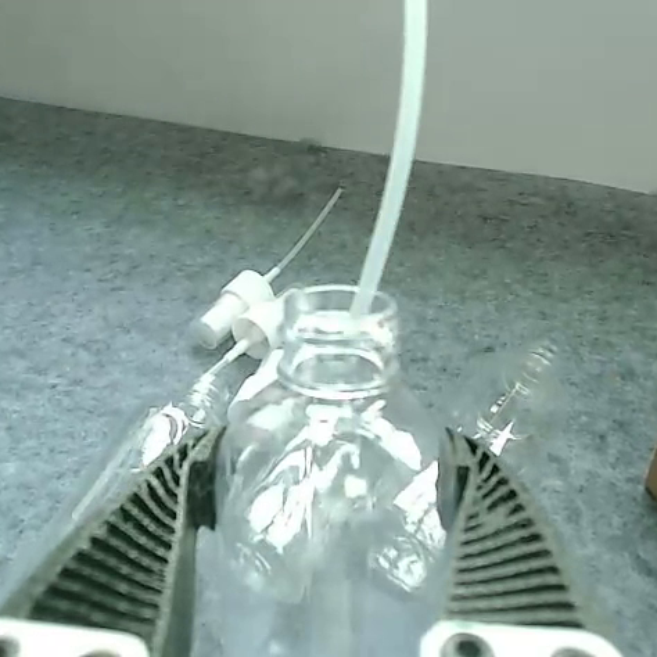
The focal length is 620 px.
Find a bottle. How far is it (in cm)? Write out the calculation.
Position in the image: (319, 455)
Edge pixels: (218, 471), (438, 471)
Span in pixels = 438 - 218 = 220 px
Actual span: about 3.8 cm
Distance from the camera = focal length * actual span / span in pixels = 620 * 3.8 / 220 = 10.7 cm
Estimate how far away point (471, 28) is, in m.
0.390
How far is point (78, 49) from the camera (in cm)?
53.4
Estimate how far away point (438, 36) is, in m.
0.401
